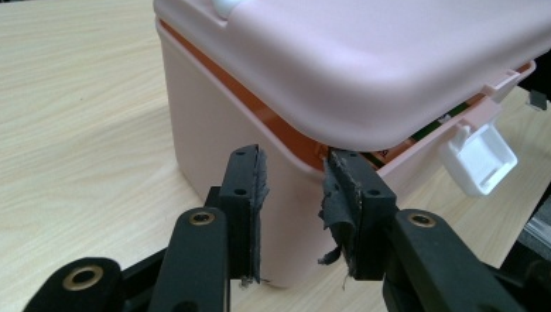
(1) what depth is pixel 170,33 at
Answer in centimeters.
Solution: 16cm
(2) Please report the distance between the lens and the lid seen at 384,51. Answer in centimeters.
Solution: 9cm
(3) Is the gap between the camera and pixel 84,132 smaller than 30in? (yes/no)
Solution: yes
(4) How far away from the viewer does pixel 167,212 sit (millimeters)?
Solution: 231mm
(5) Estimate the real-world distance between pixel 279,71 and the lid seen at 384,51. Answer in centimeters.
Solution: 3cm
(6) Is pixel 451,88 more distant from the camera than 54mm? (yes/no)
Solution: yes
